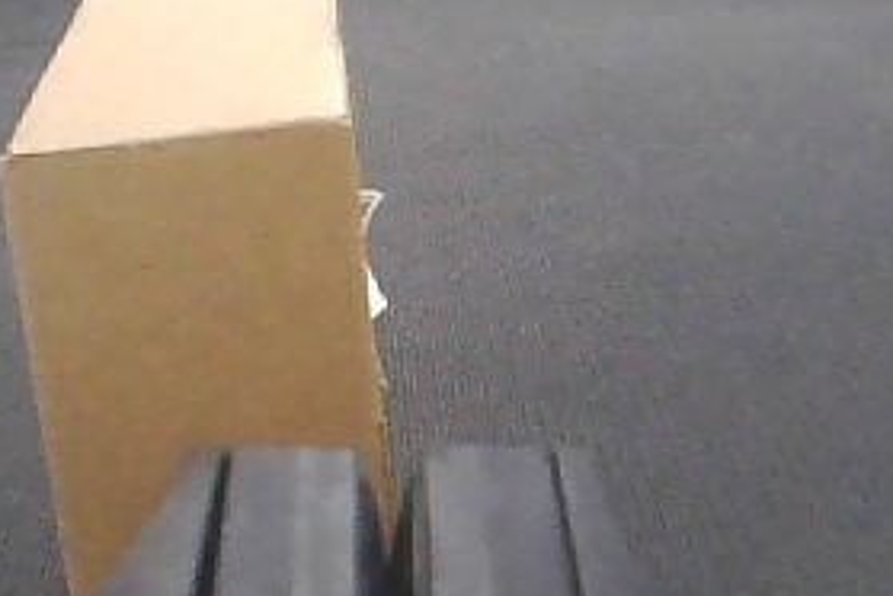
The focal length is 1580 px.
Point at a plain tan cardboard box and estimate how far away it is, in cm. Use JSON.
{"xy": [200, 219], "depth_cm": 24.5}
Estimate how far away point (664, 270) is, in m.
0.538
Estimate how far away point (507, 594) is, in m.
0.093
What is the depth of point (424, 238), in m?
0.573
